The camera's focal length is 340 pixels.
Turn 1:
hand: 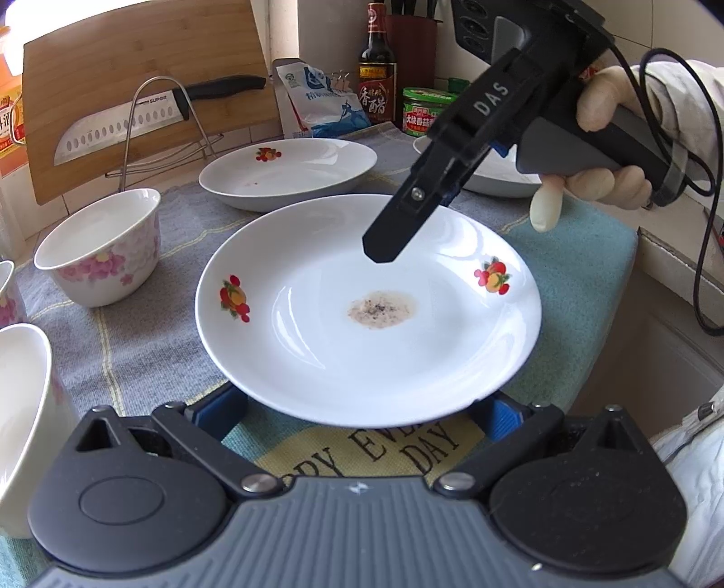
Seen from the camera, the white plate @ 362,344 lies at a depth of 6.7 in.
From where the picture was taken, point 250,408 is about 5.8 in away.
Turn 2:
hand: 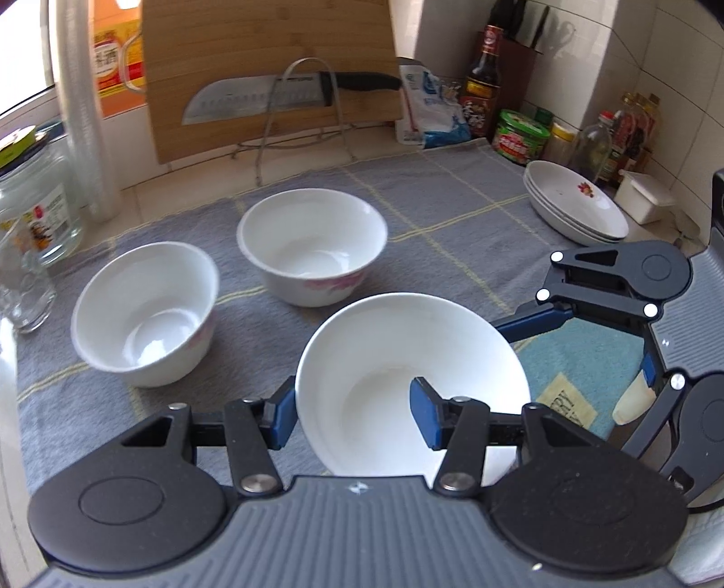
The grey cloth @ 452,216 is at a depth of 15.0 in.
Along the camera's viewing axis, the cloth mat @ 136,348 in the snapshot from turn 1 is 6.7 in out.
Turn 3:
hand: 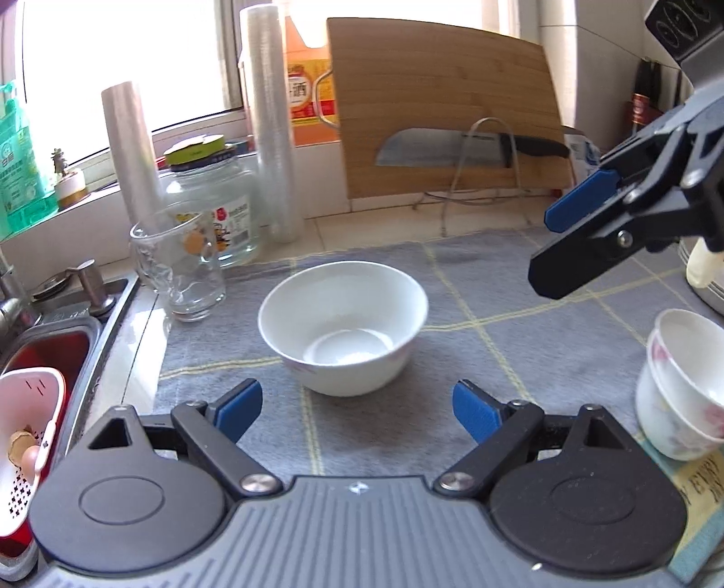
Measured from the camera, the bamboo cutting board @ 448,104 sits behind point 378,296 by 4.5 in.
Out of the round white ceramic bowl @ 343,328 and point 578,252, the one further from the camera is the round white ceramic bowl @ 343,328.
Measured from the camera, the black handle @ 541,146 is 15.3 in away.
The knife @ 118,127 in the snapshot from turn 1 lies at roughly 11.5 in from the camera.
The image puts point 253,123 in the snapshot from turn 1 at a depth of 16.2 in.
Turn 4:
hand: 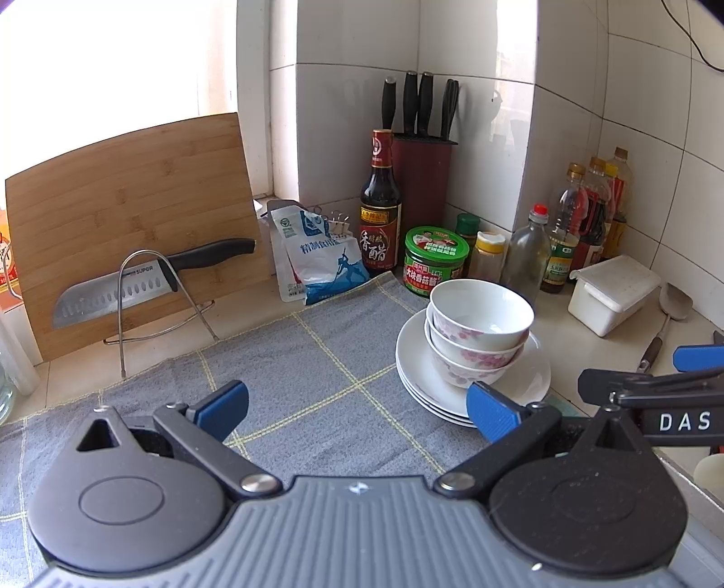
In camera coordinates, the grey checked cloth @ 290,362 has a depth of 16.0 in.
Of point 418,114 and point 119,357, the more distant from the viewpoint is point 418,114.
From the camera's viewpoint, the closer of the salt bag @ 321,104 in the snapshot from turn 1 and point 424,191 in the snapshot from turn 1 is point 424,191 in the snapshot from turn 1.
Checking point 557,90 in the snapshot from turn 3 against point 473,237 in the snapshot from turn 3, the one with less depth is point 473,237 in the snapshot from turn 3.
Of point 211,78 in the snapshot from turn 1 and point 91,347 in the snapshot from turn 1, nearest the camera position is point 91,347 in the snapshot from turn 1.
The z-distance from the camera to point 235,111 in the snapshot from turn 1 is 15.3 in.
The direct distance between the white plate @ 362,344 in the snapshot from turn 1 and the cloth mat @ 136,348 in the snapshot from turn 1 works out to 5.4 in.
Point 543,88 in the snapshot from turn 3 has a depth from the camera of 15.3 in.
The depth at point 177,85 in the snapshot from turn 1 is 12.2 in.
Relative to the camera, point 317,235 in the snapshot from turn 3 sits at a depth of 17.1 in.
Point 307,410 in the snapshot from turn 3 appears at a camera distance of 8.4 in.
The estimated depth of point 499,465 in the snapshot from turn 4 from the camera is 2.5 in.
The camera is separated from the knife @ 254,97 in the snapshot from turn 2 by 12.7 in.
